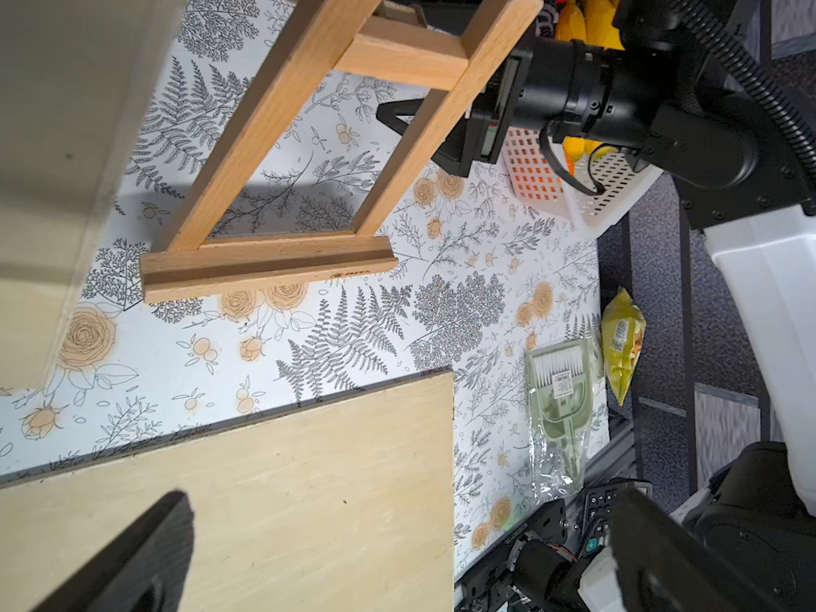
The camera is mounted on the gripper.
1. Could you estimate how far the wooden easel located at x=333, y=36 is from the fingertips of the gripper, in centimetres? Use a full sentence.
The wooden easel located at x=333, y=36 sits 15.0 centimetres from the gripper's fingertips.
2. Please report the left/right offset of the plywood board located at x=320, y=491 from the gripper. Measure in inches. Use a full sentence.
Lining my fingers up with the plywood board located at x=320, y=491 takes a sideways move of 2.8 inches to the left.
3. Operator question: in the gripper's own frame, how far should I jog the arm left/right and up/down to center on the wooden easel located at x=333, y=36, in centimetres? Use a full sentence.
The alignment correction needed for the wooden easel located at x=333, y=36 in the end effector's frame is 2.4 centimetres to the left and 8.6 centimetres up.
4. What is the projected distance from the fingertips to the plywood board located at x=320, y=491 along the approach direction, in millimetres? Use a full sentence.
The forward offset of the plywood board located at x=320, y=491 from the gripper's fingertips along the tool axis is 205 millimetres.
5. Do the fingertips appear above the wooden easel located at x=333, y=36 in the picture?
No.
